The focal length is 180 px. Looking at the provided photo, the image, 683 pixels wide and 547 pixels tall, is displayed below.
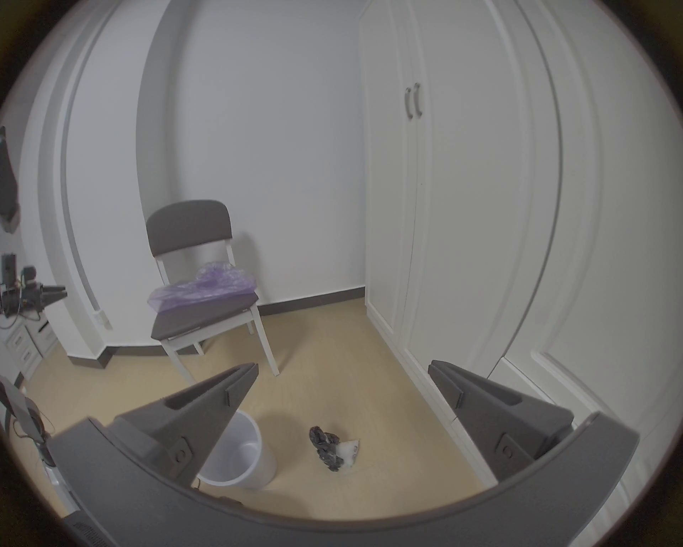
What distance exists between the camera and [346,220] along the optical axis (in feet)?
3.698

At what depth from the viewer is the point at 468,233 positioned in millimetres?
382

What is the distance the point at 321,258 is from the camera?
1.176m

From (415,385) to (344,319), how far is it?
0.591 m

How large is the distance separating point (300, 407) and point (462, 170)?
3.127 ft

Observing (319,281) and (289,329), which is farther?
(319,281)

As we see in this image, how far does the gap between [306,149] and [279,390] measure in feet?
4.009

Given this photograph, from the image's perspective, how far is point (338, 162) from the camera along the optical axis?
0.975 metres

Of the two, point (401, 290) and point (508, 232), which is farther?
point (401, 290)

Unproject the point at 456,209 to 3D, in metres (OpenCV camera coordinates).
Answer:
(0.291, -0.160, 0.403)

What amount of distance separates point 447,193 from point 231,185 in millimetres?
1014

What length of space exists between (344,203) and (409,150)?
1.992 feet

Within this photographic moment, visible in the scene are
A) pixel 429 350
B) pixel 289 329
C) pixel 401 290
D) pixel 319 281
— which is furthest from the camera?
pixel 319 281

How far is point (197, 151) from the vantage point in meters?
0.718

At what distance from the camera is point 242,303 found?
1.888 ft

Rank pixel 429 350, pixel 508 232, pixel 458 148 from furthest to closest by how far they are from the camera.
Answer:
pixel 429 350 > pixel 458 148 > pixel 508 232

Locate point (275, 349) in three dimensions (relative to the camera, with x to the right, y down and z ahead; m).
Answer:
(-0.355, 0.415, 0.928)

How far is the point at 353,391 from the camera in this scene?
70.9 cm

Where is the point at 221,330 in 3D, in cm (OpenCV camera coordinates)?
(-41.5, 19.7, 55.7)

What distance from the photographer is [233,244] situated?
97.8 cm

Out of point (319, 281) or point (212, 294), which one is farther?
point (319, 281)

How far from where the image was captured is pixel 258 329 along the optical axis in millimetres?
659

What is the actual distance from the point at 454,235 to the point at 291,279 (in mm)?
974
